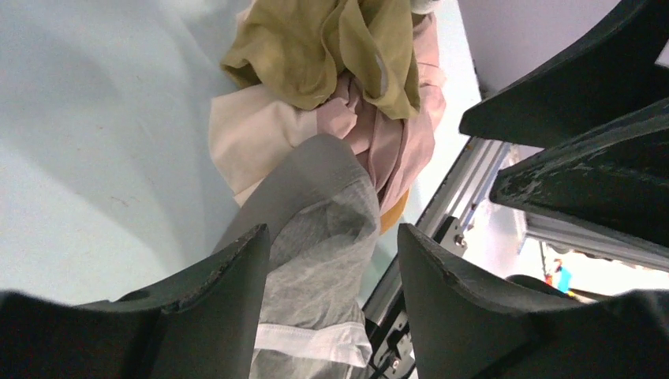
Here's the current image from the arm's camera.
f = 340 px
Prompt: What margin of depth does the point at (x=218, y=199) have over the point at (x=603, y=74)? [cm]
Response: 5.0 cm.

Prompt: i need the depth for the point at (x=210, y=283)
[cm]
Response: It's about 8.4 cm away.

Prompt: Tell me the distance between the camera and the point at (x=256, y=181). [cm]
Response: Approximately 22.0 cm.

Prompt: For my depth test, please say which of the point at (x=52, y=211) and the point at (x=249, y=199) is the farther object.
Response: The point at (x=249, y=199) is deeper.

Prompt: Along the viewing direction, how far away is the point at (x=294, y=95)? [cm]
Response: 20.2 cm from the camera.

Prompt: Let me check the distance from the point at (x=52, y=211) to the point at (x=249, y=199). [cm]
Response: About 9.7 cm.

